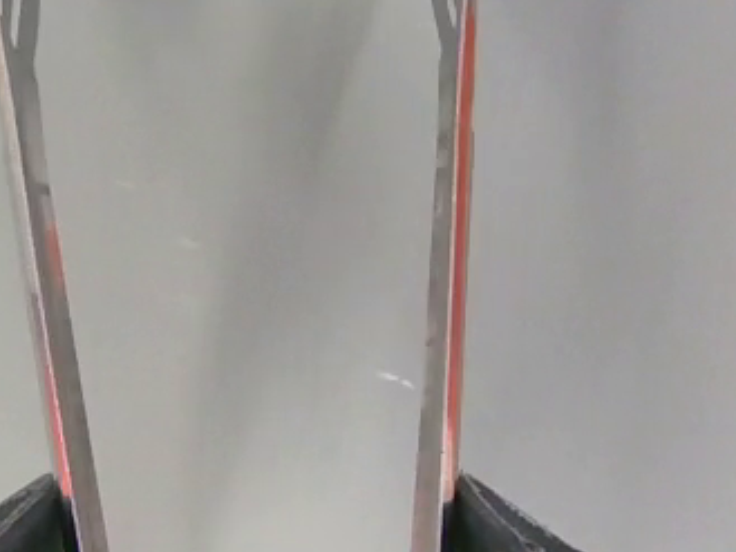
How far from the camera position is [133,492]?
0.804 feet

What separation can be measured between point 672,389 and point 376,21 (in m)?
0.131

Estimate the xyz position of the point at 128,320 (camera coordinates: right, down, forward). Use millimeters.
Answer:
(-67, 12, 241)

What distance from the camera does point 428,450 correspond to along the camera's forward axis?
25.1 cm

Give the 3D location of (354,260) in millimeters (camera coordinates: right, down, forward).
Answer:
(-4, -4, 245)

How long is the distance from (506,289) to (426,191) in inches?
1.39

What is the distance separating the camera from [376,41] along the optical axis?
0.241m

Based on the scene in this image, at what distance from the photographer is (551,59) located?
0.245 metres

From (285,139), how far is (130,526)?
0.391ft

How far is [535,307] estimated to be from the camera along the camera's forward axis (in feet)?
0.822

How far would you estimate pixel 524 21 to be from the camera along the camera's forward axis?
0.800 feet

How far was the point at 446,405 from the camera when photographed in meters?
0.250

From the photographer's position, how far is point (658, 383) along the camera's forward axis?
0.256 metres

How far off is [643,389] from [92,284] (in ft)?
0.519

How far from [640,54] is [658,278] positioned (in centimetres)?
6.0

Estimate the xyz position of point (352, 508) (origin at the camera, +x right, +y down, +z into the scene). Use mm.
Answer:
(-5, 68, 251)

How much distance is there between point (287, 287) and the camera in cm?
24.4

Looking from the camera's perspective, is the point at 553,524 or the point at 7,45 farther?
the point at 553,524

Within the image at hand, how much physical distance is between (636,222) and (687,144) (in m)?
0.024
